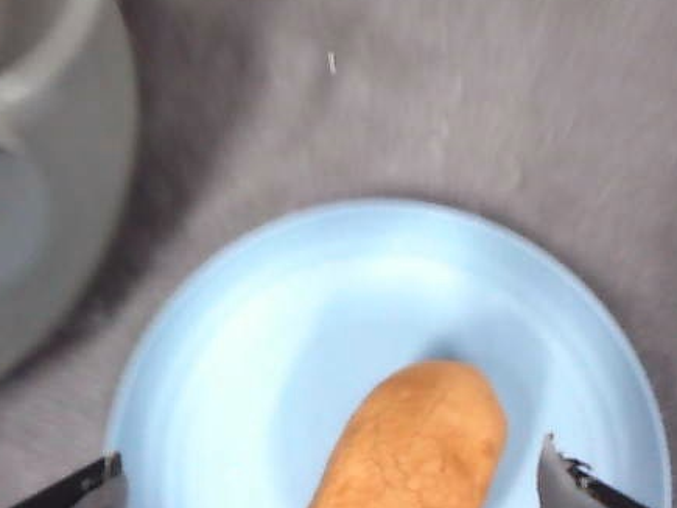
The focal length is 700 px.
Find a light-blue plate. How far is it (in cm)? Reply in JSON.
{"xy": [246, 381], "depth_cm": 28.1}
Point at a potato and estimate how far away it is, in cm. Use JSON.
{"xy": [405, 485], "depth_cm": 21.5}
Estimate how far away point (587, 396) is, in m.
0.261
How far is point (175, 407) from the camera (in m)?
0.278
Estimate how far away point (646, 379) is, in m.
0.268
